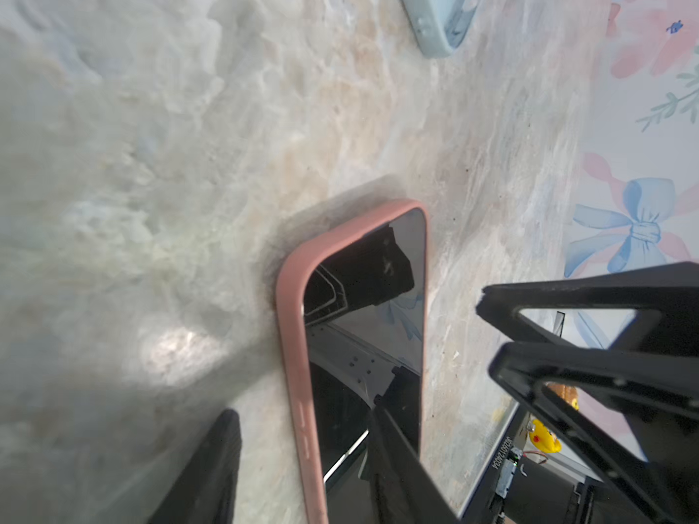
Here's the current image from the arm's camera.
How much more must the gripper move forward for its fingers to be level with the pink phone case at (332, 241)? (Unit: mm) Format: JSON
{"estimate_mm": 27}

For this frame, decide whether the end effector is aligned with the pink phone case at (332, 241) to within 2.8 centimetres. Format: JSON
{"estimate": false}

